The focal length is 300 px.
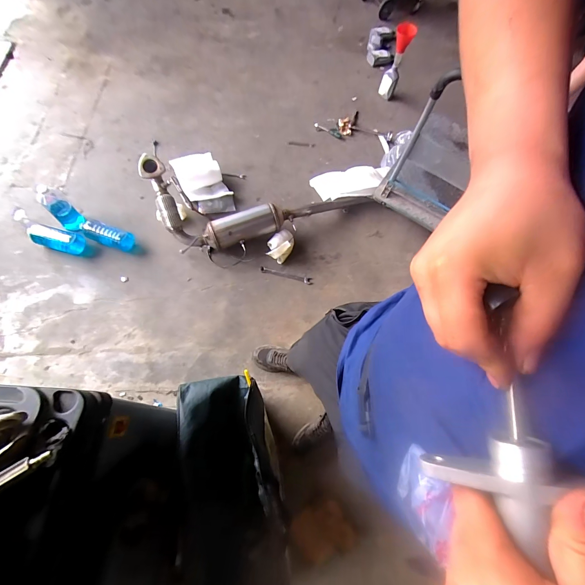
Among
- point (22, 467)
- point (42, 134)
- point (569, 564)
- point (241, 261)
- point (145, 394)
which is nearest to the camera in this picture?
point (569, 564)

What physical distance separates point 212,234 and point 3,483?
1.176 metres

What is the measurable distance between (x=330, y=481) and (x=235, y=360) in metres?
0.611

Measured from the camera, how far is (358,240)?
1561 millimetres

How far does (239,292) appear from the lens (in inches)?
59.67

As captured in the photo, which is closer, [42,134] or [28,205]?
[28,205]

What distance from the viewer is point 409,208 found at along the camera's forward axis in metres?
1.450

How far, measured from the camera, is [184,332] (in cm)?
139.0

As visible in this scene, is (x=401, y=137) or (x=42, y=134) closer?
(x=401, y=137)

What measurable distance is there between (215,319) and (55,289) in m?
0.814

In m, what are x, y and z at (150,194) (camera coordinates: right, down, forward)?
(-0.803, -0.557, 1.740)

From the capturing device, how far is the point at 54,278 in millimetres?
1515

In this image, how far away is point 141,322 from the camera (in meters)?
1.390

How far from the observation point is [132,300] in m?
1.435

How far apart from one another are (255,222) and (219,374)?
28.83 inches

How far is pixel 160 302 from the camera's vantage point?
1.440m

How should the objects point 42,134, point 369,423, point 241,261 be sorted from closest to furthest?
point 369,423
point 241,261
point 42,134

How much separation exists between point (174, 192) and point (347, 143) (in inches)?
42.72

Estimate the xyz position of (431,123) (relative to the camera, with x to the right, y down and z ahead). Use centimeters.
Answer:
(78.9, -95.5, 171.6)

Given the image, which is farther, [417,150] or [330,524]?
[417,150]

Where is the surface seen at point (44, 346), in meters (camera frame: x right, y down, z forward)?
(-1.101, 0.241, 1.359)

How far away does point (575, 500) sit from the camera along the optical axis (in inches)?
6.03

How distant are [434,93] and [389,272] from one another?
75.3 centimetres
